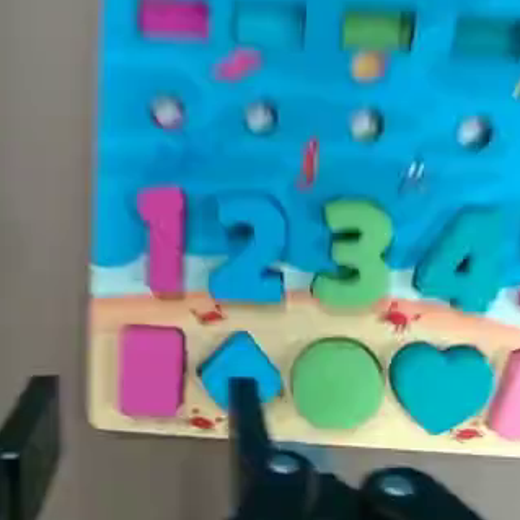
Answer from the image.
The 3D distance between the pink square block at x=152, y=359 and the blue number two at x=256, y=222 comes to 0.065 m.
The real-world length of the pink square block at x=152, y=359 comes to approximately 0.036 m.
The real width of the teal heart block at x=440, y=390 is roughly 0.035 m.
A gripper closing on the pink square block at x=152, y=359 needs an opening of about 0.025 m.
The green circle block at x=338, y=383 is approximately 0.035 m in width.
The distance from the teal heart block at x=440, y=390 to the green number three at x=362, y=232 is 0.069 m.
